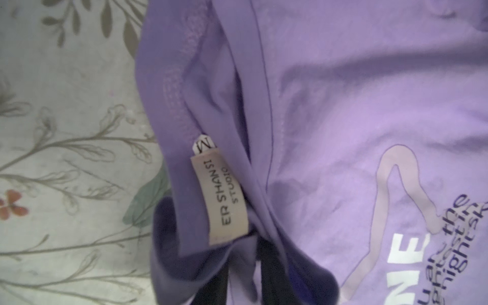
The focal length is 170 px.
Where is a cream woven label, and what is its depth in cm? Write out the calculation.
Position in the image: (221, 186)
Edge pixels: (203, 197), (241, 189)
Size in the image = √((241 − 203)² + (197 − 189)²) = 39 px
Physical size ≈ 1.7 cm
Distance from the camera = focal length × physical size ÷ size in the image = 170 × 1.7 ÷ 39 = 7.4 cm
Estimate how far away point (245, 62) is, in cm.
7.8
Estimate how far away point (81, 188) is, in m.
0.07
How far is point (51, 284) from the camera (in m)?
0.08
